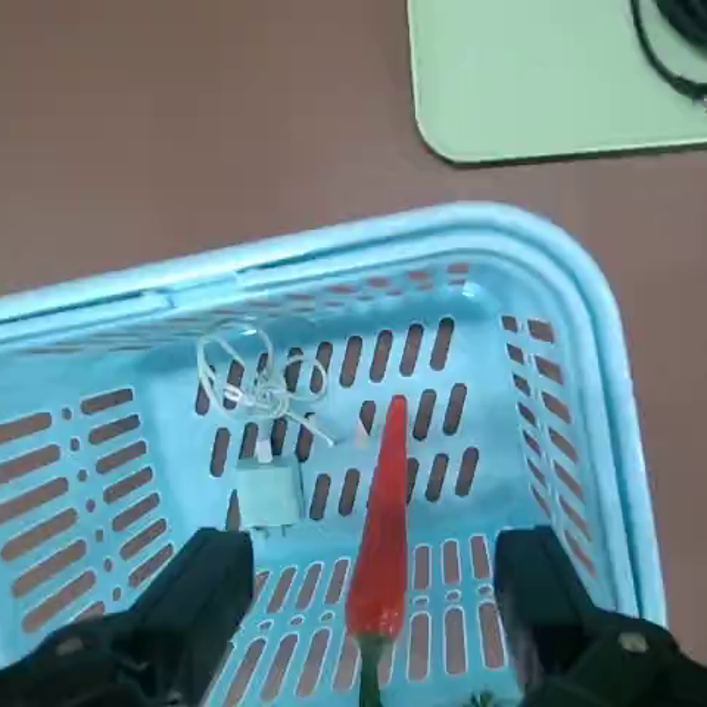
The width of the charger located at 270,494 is 0.044 metres.
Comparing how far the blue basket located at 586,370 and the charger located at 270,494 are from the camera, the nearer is the blue basket.
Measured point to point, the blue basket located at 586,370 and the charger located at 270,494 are 0.255 metres apart.
